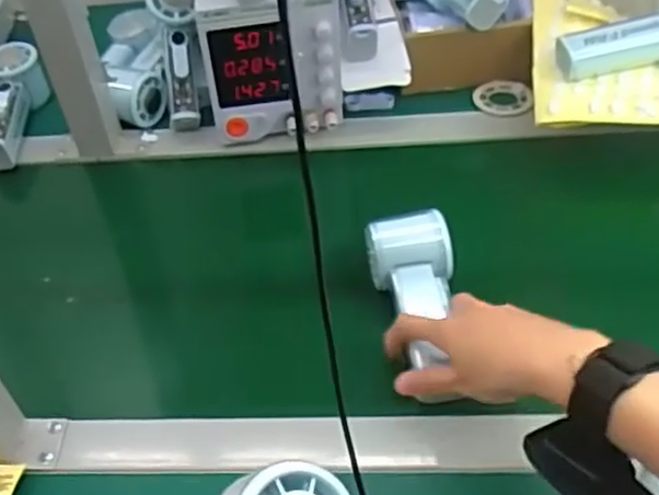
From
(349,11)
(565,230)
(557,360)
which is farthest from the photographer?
(565,230)

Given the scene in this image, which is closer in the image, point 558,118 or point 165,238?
point 558,118

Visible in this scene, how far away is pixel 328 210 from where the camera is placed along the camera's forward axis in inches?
32.79

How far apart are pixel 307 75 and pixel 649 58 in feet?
0.992

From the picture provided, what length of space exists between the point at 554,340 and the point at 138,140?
0.501 metres

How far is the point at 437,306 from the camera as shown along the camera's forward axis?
547 mm

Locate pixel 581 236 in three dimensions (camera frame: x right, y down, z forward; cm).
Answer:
(27.3, -1.3, 81.9)

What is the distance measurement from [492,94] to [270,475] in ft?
1.835

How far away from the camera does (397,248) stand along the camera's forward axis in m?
0.567

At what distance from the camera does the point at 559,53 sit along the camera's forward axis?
2.210 feet

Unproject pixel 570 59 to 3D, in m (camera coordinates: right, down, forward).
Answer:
(0.211, -0.165, 0.659)

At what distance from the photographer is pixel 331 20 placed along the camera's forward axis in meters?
0.649

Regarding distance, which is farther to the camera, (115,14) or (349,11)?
(115,14)

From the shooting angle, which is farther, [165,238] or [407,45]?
[165,238]

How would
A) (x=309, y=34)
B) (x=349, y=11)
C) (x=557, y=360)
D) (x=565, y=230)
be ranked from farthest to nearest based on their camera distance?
(x=565, y=230) > (x=349, y=11) > (x=309, y=34) > (x=557, y=360)

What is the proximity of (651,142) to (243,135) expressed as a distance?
0.417 m

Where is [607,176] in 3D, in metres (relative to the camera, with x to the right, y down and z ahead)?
(0.292, -0.075, 0.798)

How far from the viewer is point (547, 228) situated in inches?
32.58

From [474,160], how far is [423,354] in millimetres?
360

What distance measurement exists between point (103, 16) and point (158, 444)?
515mm

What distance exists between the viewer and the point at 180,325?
90.1 centimetres

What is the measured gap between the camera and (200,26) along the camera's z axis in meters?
0.639

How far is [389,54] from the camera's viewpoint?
2.384 ft
